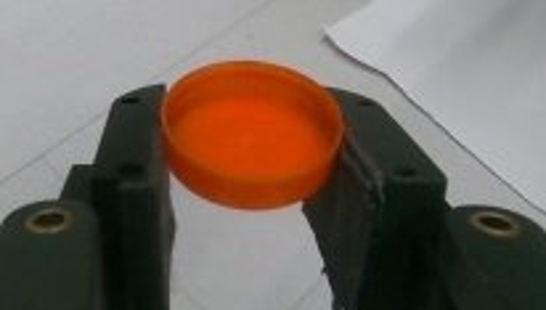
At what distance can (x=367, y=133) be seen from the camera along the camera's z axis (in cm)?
9.5

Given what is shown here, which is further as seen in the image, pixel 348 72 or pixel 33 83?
pixel 348 72

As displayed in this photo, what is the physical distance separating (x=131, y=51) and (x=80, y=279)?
166 millimetres

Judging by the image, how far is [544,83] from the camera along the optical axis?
0.764 ft

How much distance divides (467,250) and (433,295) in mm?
11

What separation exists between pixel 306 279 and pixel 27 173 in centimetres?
9.3

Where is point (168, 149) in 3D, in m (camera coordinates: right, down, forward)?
(-0.016, -0.001, 0.087)

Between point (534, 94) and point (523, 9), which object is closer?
point (534, 94)

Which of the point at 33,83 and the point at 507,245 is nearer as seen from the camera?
the point at 507,245

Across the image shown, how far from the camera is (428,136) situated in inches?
8.21

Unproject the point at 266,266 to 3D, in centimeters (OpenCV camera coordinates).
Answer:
(-0.2, 3.3, 16.8)

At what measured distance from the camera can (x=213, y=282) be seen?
0.16 meters

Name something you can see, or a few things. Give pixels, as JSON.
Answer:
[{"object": "shallow orange plastic cap", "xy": [250, 133]}]

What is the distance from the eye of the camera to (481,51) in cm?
24.0

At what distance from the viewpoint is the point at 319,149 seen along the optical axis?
0.302 feet

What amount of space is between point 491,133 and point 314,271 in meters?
0.09

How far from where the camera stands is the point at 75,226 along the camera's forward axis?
72 mm

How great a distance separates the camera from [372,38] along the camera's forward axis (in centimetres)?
23.7
